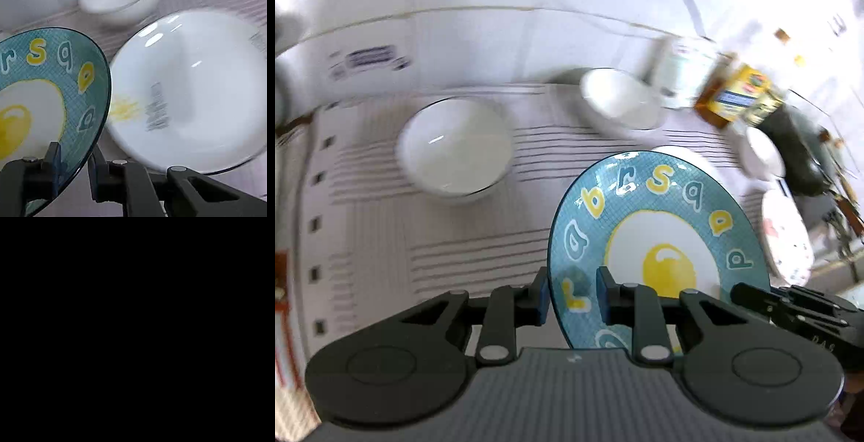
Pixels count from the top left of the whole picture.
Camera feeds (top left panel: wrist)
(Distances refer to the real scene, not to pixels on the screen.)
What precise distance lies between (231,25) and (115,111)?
170 mm

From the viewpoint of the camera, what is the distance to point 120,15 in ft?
1.13

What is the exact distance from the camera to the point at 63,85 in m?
0.20

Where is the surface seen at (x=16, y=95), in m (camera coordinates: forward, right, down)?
(0.208, -0.097, -0.010)

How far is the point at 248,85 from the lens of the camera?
262 mm

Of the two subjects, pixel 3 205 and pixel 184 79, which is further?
pixel 184 79

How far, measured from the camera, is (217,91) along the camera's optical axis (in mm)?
272

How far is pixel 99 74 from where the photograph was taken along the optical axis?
6.81 inches

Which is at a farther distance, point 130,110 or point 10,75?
point 130,110

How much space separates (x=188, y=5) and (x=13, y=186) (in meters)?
0.38

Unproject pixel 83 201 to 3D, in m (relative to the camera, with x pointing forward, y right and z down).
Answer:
(0.278, -0.051, 0.103)

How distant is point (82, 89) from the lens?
18.3cm

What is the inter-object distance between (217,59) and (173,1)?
15.5cm

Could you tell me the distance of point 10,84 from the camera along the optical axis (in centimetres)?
21.5

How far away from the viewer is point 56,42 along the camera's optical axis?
0.684ft

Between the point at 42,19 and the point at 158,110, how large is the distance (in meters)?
0.34
